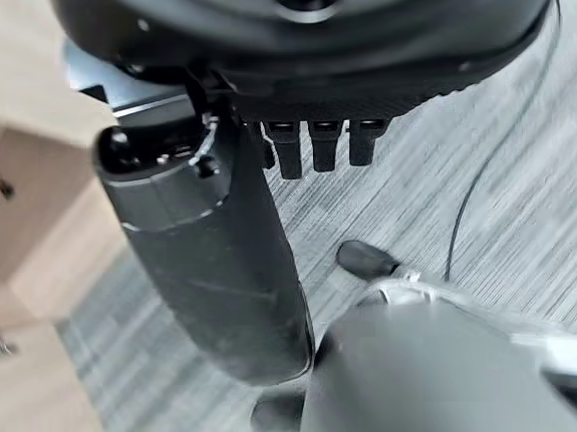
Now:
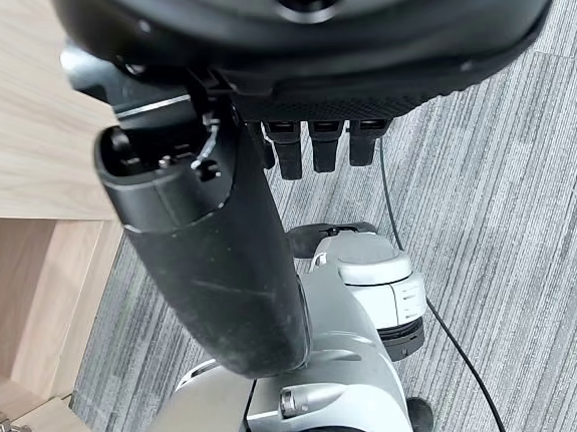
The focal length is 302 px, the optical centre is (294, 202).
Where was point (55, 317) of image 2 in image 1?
[79, 243]
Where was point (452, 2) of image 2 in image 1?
on the gripper
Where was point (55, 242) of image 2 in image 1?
hidden
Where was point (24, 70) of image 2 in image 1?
out of view
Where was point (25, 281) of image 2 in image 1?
[60, 194]
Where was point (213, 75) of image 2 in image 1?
on the gripper
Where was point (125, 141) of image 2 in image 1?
on the gripper
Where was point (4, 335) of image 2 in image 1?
[17, 238]
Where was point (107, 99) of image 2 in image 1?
on the gripper
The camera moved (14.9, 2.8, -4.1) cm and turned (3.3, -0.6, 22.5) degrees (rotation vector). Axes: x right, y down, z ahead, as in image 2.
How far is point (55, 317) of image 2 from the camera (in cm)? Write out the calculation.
In image 1: (79, 243)
Lens distortion: small
Corrected for the turn = (79, 243) rotated by (-3.3, 0.6, -22.5) degrees = (116, 340)
Parallax in x = 116 - 55 = 61 px
Pixels from centre = 116 - 294 = -178 px
Depth = (focal length * move right - pixels from centre * move ahead) / parallax = (302 * 14.9 - (-178) * (-4.1)) / 61 = (4499.8 - 729.8) / 61 = 3770 / 61 = 61.8 cm
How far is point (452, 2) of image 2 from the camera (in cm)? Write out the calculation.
In image 1: it moves with the camera, so can't triangulate
Depth ≈ 4.1 cm
